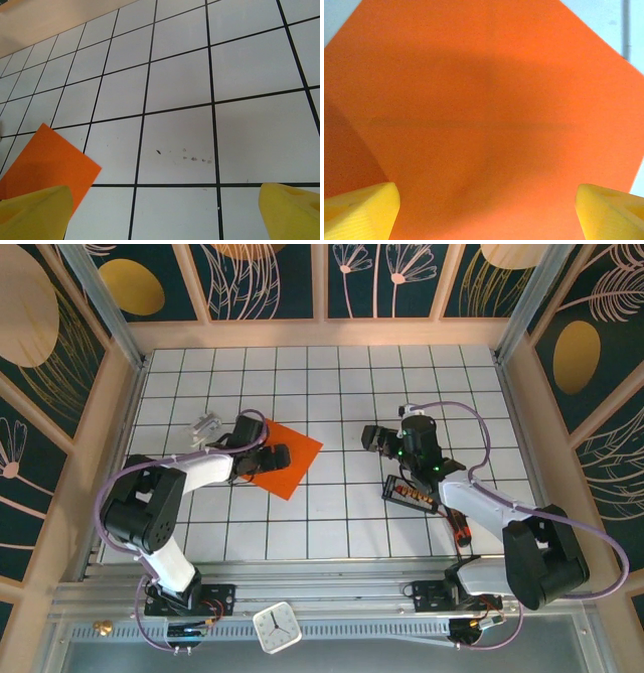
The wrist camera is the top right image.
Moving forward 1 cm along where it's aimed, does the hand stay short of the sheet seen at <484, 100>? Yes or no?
yes

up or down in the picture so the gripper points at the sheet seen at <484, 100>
up

